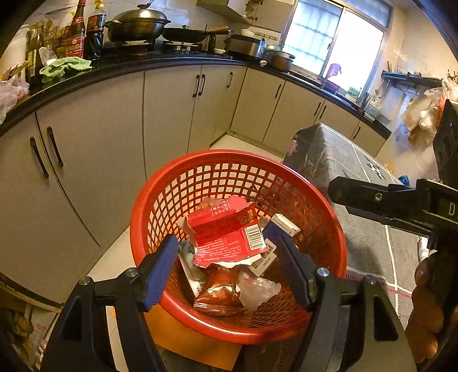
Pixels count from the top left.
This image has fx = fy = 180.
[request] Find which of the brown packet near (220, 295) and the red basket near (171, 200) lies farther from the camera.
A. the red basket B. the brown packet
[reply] A
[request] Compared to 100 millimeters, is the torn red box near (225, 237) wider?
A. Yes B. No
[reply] B
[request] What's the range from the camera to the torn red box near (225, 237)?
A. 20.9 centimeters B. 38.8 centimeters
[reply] A
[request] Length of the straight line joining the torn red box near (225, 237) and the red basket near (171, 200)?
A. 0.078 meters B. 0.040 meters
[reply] A
